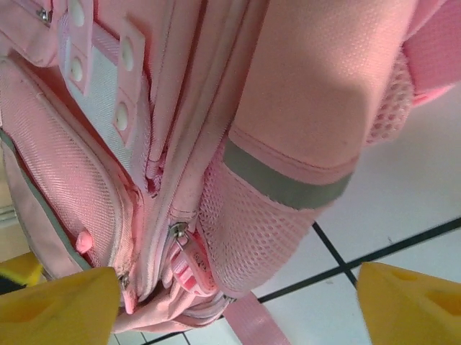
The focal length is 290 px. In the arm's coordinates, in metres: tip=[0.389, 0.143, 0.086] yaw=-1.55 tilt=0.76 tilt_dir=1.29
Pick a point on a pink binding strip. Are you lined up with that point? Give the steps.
Pink binding strip: at (252, 323)
Going straight down, the gripper lands at: (272, 255)
Error right in the image ≈ -0.046 m
Error up in the image ≈ -0.090 m
Image right, in the arm's axes = (cos(yaw), sin(yaw)) = (cos(-1.55), sin(-1.55)) = (0.021, -1.000)
Image up, in the arm's axes = (-sin(yaw), cos(yaw)) = (1.000, 0.021)
Move = error right × image right + error up × image up = -0.046 × (0.021, -1.000) + (-0.090) × (1.000, 0.021) = (-0.091, 0.044) m
Target = tip + move = (0.389, 0.143) + (-0.091, 0.044) = (0.298, 0.187) m
Distance to move = √((-0.091)² + 0.044²) = 0.101 m
Lined up (within 0.02 m)? 0.101 ≥ 0.02, so no
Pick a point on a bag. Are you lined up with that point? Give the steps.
Bag: at (181, 136)
Going straight down, the gripper lands at: (272, 255)
Error right in the image ≈ -0.044 m
Error up in the image ≈ 0.042 m
Image right, in the arm's axes = (cos(yaw), sin(yaw)) = (cos(-1.55), sin(-1.55)) = (0.021, -1.000)
Image up, in the arm's axes = (-sin(yaw), cos(yaw)) = (1.000, 0.021)
Move = error right × image right + error up × image up = -0.044 × (0.021, -1.000) + 0.042 × (1.000, 0.021) = (0.041, 0.045) m
Target = tip + move = (0.389, 0.143) + (0.041, 0.045) = (0.430, 0.188) m
Distance to move = √(0.041² + 0.045²) = 0.061 m
Lined up (within 0.02 m)? 0.061 ≥ 0.02, so no
